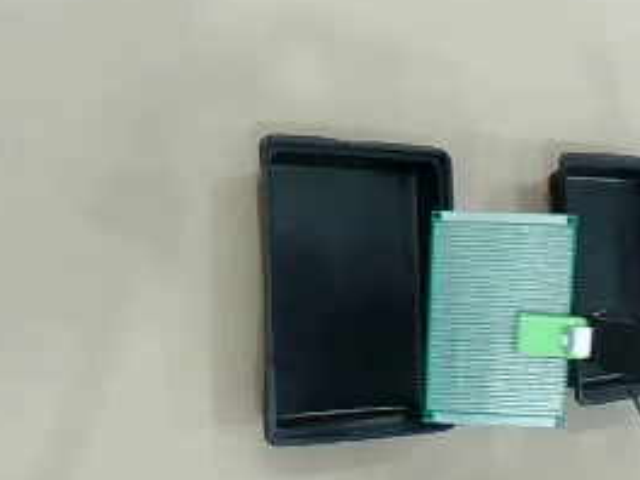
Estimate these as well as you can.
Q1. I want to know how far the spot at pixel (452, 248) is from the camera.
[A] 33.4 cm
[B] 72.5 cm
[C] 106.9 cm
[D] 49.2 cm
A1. D

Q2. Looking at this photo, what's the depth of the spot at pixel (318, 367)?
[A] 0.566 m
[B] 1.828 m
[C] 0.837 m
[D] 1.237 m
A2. A

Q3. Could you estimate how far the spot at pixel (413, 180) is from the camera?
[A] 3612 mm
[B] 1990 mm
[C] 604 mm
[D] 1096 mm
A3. C

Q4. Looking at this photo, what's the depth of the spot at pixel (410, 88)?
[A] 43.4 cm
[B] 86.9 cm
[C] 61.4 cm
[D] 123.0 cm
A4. C

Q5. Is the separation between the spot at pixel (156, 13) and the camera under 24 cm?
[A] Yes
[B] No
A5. B

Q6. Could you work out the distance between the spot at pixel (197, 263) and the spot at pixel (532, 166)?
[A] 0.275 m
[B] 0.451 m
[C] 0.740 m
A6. A

